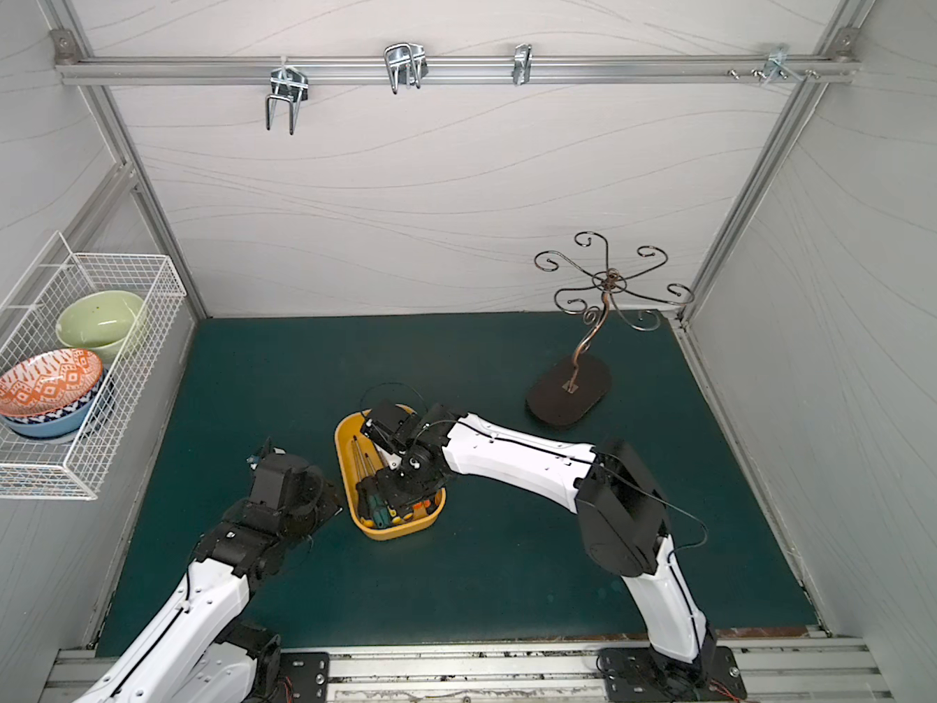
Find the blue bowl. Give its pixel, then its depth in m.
(59, 422), 0.583 m
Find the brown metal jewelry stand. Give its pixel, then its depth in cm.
(573, 389), 107.2 cm
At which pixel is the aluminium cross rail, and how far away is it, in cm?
(70, 70), 78.2 cm
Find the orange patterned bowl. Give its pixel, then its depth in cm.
(40, 384), 64.5 cm
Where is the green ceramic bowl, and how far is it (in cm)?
(101, 322), 74.9 cm
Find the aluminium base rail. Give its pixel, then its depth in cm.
(393, 685), 75.8 cm
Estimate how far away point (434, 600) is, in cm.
82.4
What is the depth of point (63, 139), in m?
0.782
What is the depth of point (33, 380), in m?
0.641
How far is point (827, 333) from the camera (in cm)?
84.7
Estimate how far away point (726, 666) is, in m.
0.759
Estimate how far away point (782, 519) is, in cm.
96.3
